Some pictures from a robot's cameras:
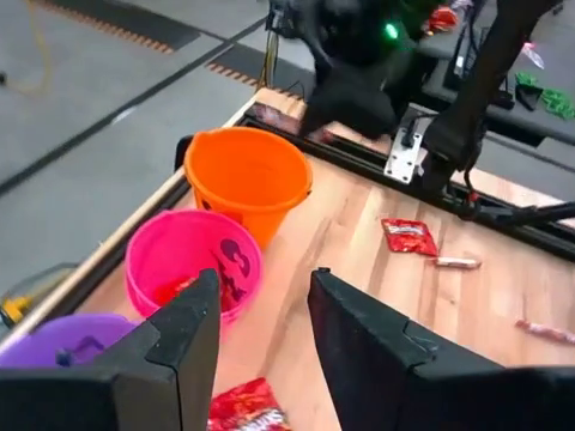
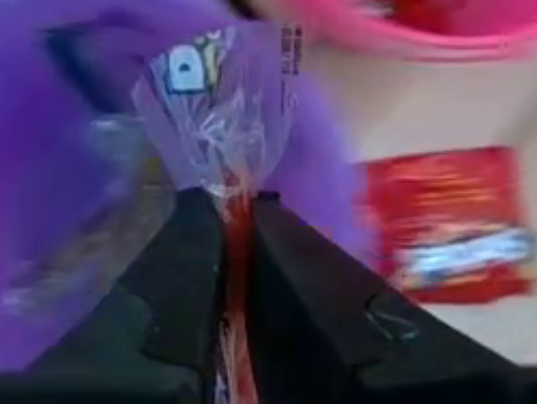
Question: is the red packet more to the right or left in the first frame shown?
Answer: right

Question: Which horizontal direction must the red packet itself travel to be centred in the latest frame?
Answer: left

